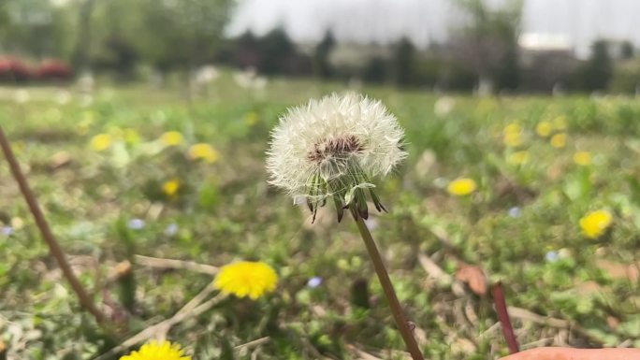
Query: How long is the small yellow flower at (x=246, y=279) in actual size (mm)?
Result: 37 mm
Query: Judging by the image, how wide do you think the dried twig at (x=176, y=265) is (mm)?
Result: 6 mm
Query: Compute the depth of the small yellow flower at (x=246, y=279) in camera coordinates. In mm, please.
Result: 550 mm
